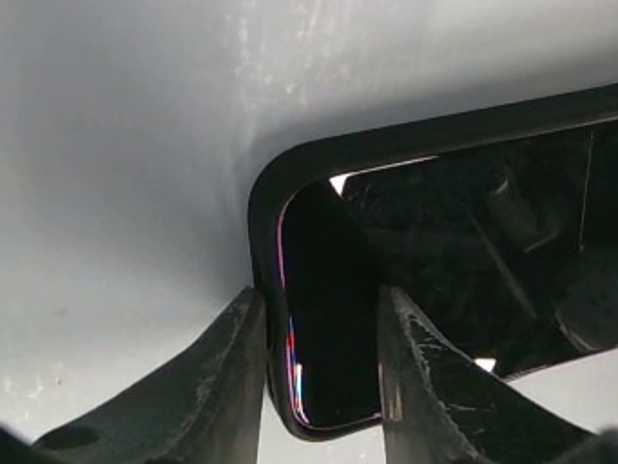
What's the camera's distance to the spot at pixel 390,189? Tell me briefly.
The spot at pixel 390,189 has a depth from the camera of 0.141 meters.
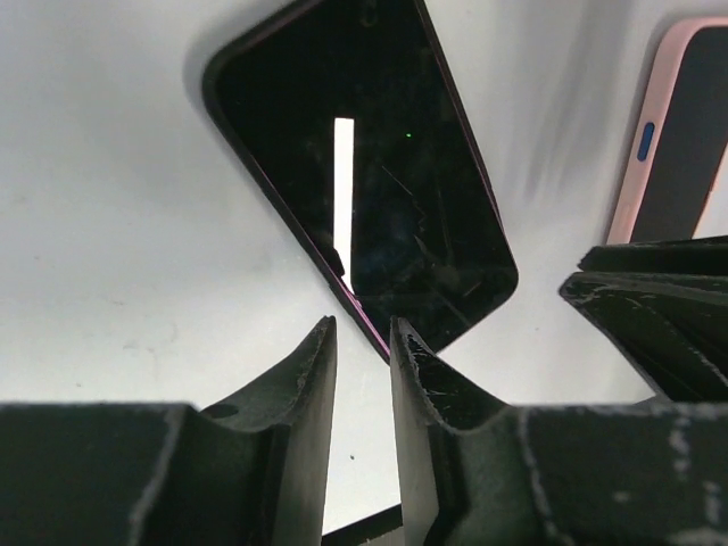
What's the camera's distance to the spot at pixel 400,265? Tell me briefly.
The spot at pixel 400,265 has a depth from the camera of 0.185 meters.
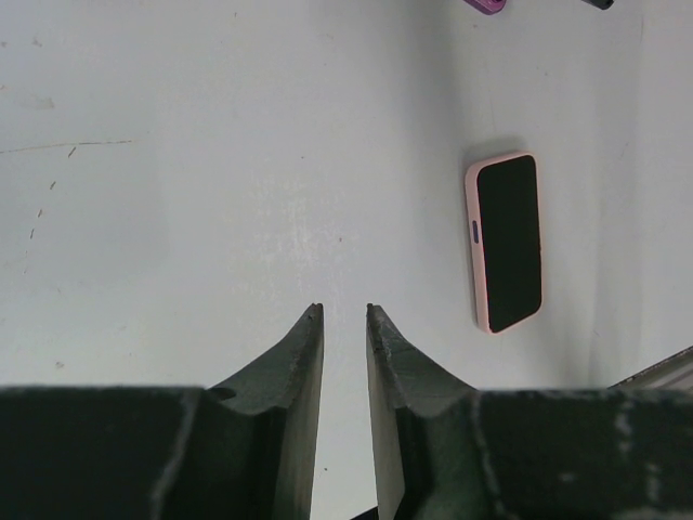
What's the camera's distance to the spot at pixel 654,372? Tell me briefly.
The spot at pixel 654,372 has a depth from the camera of 0.538 meters.
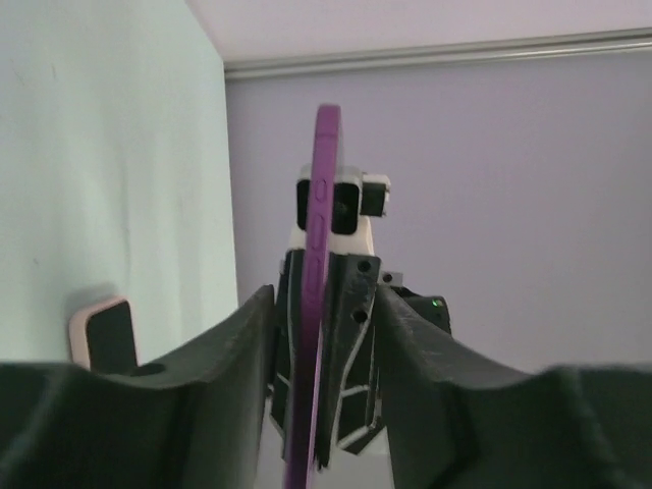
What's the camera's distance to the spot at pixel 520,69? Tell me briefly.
The spot at pixel 520,69 has a depth from the camera of 0.780 meters.
